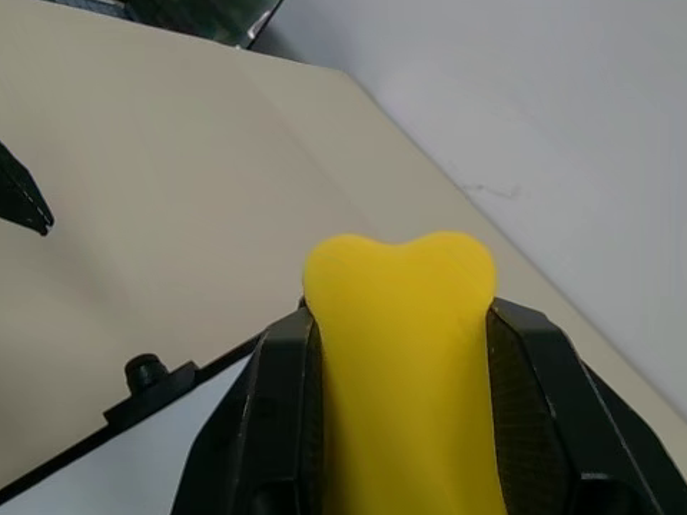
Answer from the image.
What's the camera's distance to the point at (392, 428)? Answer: Depth: 0.08 m.
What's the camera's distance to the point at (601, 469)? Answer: Depth: 0.06 m.
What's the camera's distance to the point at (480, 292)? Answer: Depth: 0.09 m.
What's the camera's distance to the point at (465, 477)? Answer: Depth: 0.08 m.
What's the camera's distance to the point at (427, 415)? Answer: Depth: 0.09 m.
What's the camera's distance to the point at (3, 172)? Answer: Depth: 0.16 m.
